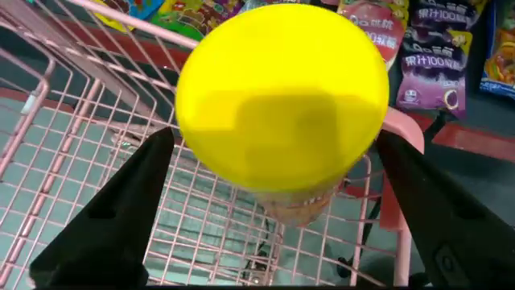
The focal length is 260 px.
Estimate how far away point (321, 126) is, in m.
0.084
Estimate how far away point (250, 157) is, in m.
0.085
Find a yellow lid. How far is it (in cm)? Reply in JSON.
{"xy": [282, 101], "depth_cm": 8.7}
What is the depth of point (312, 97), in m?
0.086
